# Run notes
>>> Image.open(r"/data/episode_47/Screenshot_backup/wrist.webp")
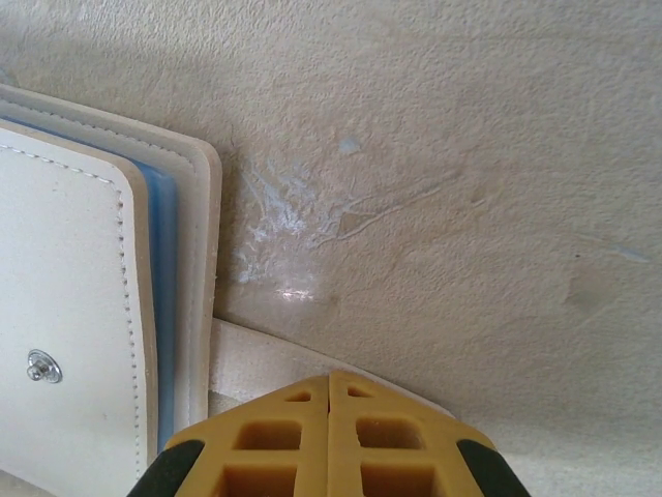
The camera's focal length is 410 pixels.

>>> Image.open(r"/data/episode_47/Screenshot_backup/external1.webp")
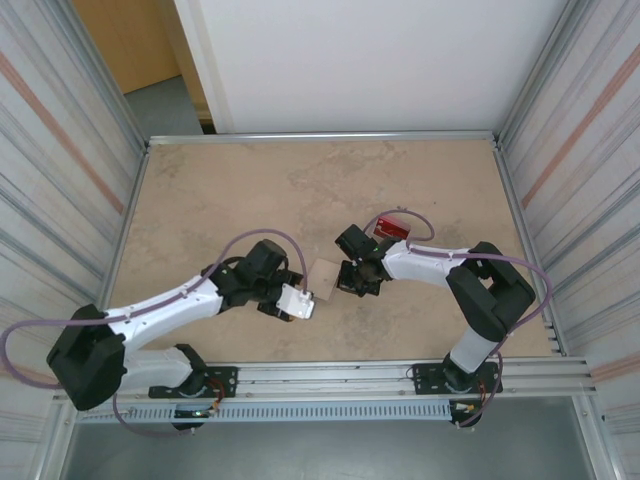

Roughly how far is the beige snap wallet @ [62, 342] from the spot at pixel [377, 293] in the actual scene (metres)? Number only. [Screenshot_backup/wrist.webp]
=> 0.065
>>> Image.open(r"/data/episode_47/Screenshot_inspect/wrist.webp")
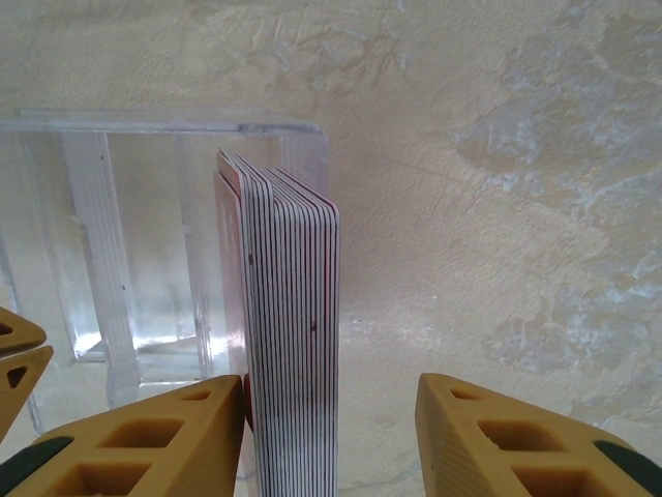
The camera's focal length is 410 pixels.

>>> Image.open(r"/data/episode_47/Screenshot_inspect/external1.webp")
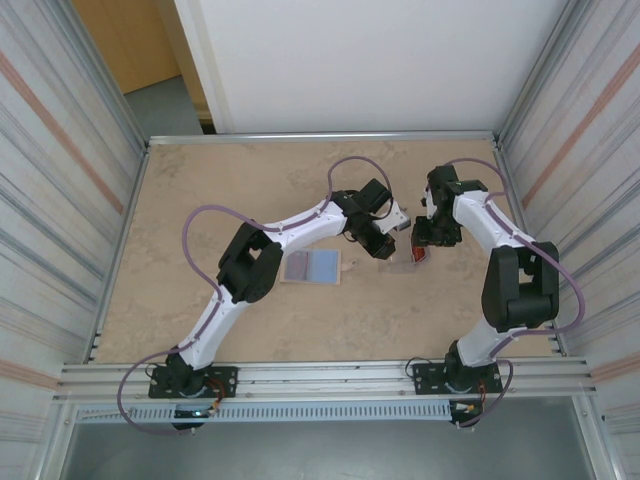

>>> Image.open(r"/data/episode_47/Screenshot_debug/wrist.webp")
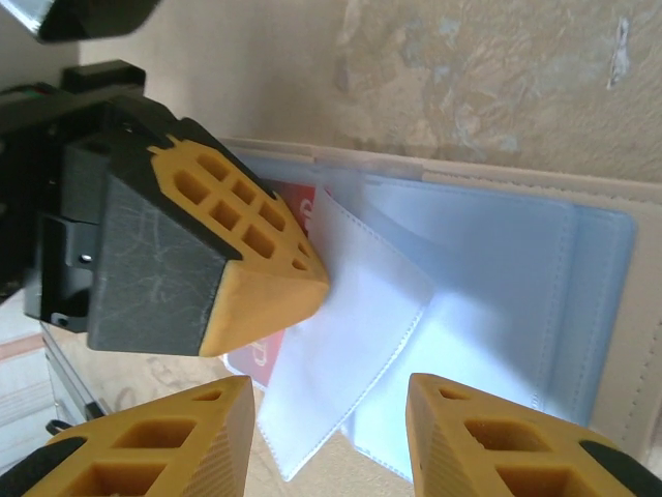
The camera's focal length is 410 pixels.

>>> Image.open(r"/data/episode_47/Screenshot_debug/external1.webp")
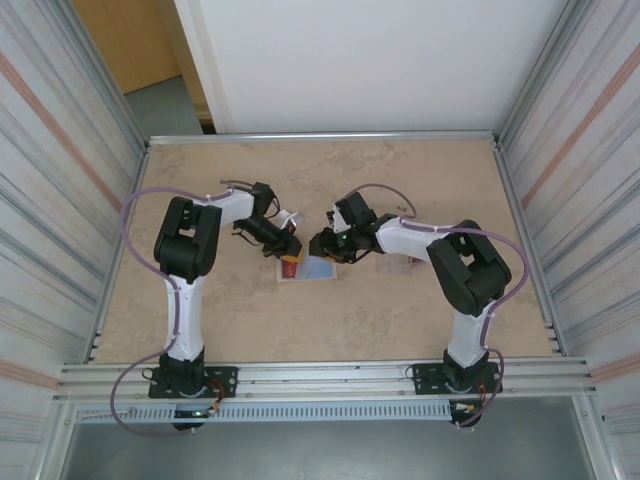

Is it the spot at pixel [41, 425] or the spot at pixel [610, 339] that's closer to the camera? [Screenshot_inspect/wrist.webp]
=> spot at pixel [610, 339]
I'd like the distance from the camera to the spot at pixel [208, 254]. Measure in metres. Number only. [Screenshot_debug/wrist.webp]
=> 0.099
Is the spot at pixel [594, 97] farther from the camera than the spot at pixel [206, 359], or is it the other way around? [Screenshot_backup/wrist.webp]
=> spot at pixel [206, 359]
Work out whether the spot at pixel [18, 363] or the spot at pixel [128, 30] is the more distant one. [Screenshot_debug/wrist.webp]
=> spot at pixel [18, 363]
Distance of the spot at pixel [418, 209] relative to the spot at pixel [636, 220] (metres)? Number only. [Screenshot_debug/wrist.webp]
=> 0.050
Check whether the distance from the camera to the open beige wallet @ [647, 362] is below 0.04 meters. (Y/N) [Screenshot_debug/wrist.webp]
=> N
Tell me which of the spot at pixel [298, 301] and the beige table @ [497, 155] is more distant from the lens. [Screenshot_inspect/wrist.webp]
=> beige table @ [497, 155]
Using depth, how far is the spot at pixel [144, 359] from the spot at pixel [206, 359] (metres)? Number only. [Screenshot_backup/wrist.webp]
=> 0.018
